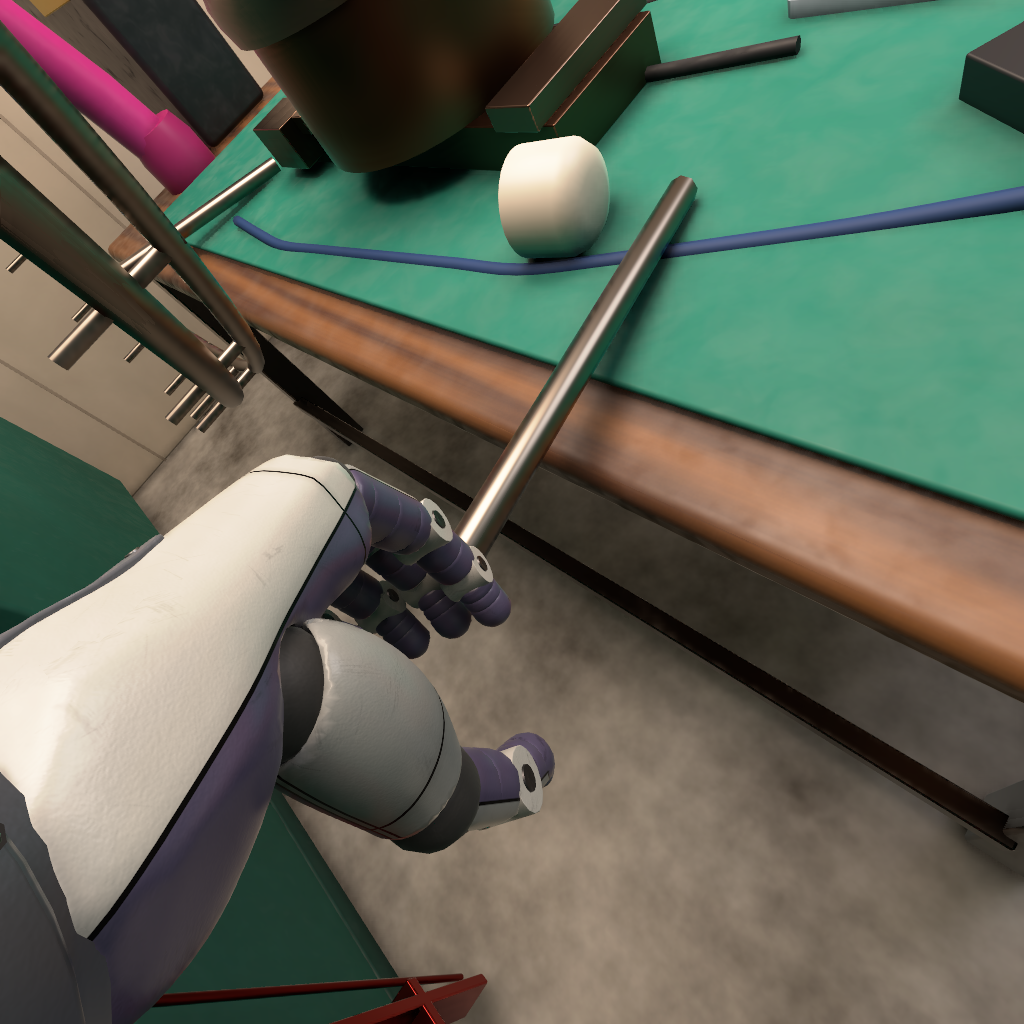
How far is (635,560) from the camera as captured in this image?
115.0cm

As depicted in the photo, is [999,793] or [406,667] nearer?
[406,667]

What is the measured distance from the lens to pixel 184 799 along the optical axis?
66mm

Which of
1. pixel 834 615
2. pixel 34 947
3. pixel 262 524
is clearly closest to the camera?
pixel 34 947

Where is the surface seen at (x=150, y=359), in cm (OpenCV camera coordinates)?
(-125.4, -52.9, 200.6)

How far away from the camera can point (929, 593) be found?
0.919 feet

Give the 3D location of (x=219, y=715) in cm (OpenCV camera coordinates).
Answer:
(-3.7, 2.6, 7.4)

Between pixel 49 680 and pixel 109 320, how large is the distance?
21.9cm

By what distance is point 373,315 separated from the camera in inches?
24.54

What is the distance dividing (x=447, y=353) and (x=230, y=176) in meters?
0.813

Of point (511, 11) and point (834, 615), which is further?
point (834, 615)

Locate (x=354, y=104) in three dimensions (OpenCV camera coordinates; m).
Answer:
(-0.159, -0.412, 0.584)

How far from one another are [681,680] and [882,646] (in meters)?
0.312

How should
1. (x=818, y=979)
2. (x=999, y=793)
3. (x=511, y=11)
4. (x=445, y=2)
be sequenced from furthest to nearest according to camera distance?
1. (x=818, y=979)
2. (x=999, y=793)
3. (x=511, y=11)
4. (x=445, y=2)

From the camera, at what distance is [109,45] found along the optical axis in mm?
1088

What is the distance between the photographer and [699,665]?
1.004m

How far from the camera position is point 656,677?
3.365 ft

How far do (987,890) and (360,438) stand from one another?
4.312 ft

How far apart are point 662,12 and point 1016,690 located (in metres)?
0.742

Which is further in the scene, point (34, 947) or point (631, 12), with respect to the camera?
point (631, 12)

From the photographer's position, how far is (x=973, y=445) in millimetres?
292

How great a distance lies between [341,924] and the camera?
39.44 inches

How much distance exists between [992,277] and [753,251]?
143 millimetres
